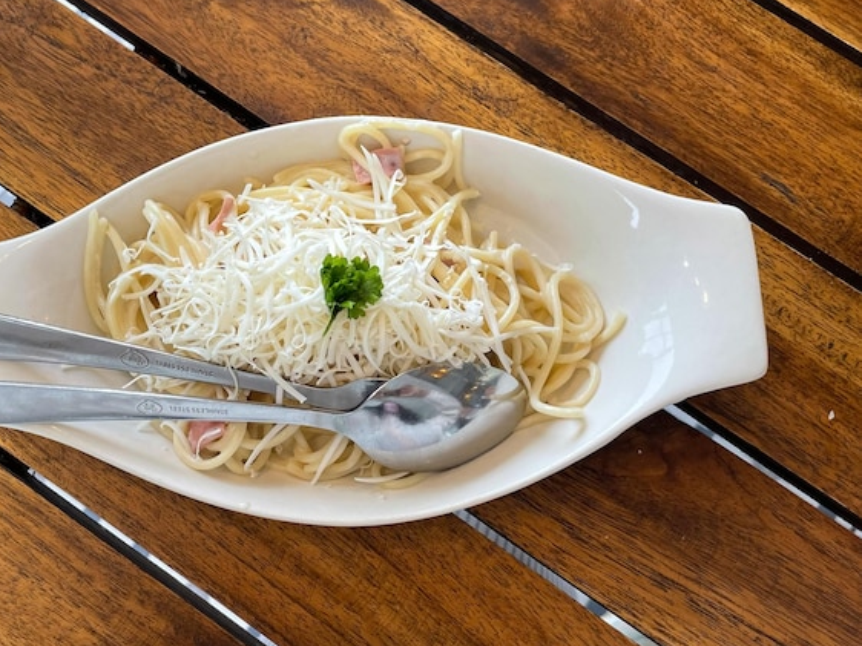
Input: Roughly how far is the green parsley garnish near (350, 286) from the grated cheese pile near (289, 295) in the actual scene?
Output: 2.7 centimetres
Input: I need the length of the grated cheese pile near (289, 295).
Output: 12.5 centimetres
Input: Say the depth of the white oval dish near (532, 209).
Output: 50.6 centimetres
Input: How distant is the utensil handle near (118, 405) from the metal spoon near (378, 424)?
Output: 9.0 centimetres
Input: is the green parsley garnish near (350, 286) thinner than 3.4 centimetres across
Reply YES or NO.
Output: YES
